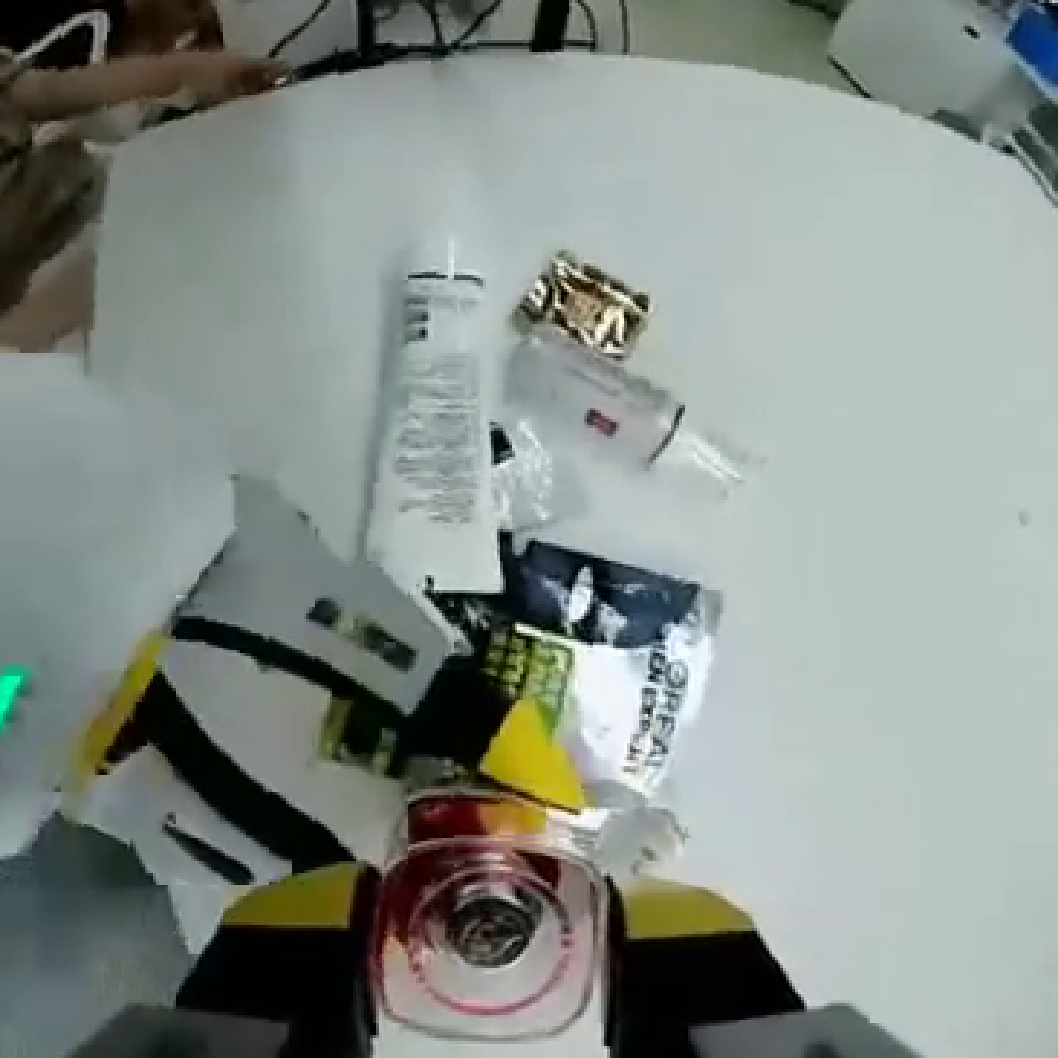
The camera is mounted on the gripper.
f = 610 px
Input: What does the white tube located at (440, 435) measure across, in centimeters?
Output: 5.2 centimeters
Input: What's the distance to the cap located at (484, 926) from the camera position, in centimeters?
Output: 9.4 centimeters
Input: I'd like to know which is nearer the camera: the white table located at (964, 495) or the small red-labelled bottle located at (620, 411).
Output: the small red-labelled bottle
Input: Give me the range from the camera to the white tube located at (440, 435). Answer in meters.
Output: 0.257 meters
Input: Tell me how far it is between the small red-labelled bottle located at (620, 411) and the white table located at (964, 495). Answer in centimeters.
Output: 25.5 centimeters
